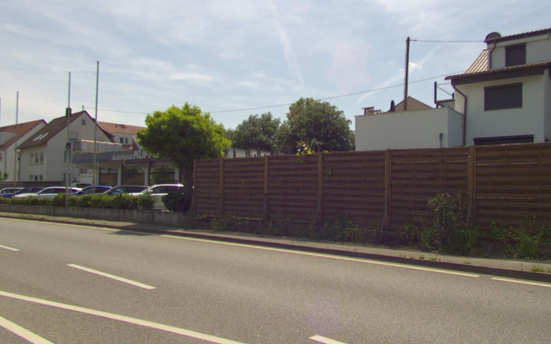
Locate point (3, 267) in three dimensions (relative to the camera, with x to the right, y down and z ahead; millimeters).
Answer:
(-4993, 1714, 8406)

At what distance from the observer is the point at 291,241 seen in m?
10.6

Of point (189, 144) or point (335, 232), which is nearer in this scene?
point (335, 232)

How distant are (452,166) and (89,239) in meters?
9.97

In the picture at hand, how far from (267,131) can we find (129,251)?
53.2 meters

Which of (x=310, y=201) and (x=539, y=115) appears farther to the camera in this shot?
(x=539, y=115)

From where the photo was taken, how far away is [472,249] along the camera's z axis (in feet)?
28.1

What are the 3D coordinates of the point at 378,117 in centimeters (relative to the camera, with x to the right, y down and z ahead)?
(535, -275, 2326)

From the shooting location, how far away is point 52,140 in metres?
58.5

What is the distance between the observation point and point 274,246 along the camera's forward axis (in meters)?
10.4

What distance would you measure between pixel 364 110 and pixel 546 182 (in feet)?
52.9

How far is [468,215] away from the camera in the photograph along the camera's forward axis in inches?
356

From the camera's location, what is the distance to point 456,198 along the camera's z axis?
8.82 metres

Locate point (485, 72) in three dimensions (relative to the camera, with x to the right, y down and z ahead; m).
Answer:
(10.16, -4.68, 21.68)

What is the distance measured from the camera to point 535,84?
21.0 metres

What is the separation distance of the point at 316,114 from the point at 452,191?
46.7 metres

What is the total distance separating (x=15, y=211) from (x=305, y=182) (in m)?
21.1

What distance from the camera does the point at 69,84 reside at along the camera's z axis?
23.7 meters

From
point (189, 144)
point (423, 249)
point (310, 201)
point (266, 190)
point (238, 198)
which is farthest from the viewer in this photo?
point (189, 144)

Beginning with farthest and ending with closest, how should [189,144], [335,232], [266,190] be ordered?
[189,144] > [266,190] > [335,232]

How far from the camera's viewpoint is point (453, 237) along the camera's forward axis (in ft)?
29.0

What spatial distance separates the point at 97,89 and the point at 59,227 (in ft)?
23.8

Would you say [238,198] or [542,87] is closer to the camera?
[238,198]
